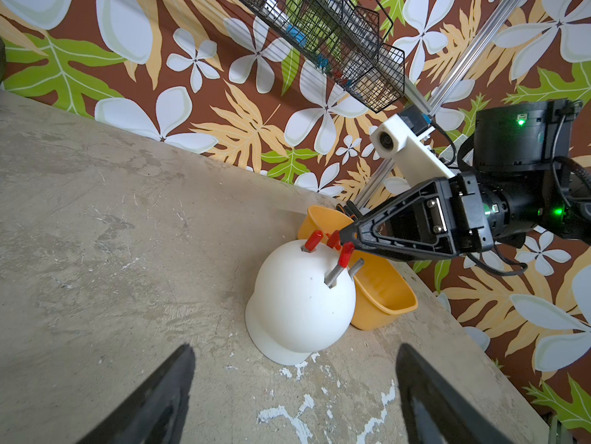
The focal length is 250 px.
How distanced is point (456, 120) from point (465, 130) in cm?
4.9

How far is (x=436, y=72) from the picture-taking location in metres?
0.776

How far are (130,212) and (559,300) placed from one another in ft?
2.907

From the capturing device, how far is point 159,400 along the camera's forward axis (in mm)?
72

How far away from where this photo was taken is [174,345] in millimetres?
237

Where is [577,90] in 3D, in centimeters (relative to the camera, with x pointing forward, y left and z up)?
(58.9, -68.6, 29.9)

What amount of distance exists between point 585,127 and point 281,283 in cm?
81.1

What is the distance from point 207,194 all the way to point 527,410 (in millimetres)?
766

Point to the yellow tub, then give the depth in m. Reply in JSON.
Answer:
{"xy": [383, 295], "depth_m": 0.501}

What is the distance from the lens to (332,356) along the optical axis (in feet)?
1.092

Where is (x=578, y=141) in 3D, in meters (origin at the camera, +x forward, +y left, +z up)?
(0.576, -0.671, 0.177)

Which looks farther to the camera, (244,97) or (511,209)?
(244,97)

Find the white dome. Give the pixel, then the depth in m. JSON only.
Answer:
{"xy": [292, 304], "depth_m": 0.241}

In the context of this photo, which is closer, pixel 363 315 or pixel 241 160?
pixel 363 315

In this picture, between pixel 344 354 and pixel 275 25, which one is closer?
pixel 344 354

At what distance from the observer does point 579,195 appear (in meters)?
0.224

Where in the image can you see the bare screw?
(355,266)

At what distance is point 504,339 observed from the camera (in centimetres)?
64.4

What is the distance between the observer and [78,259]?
0.806 ft

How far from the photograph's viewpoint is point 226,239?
388mm
